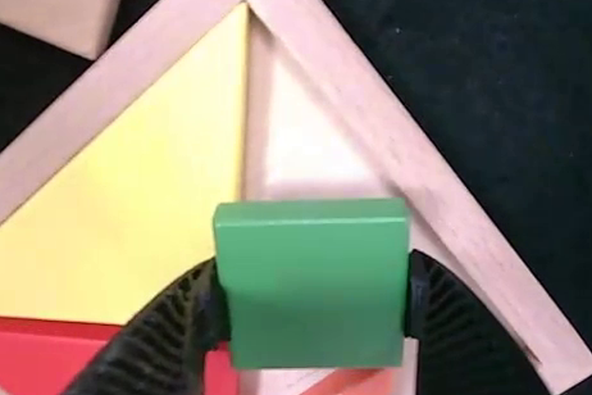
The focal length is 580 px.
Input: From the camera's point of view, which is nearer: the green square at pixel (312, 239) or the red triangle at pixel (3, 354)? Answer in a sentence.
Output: The green square sits closer.
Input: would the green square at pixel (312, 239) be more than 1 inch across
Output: Yep.
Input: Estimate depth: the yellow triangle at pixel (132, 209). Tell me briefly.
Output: 4.9 inches, roughly.
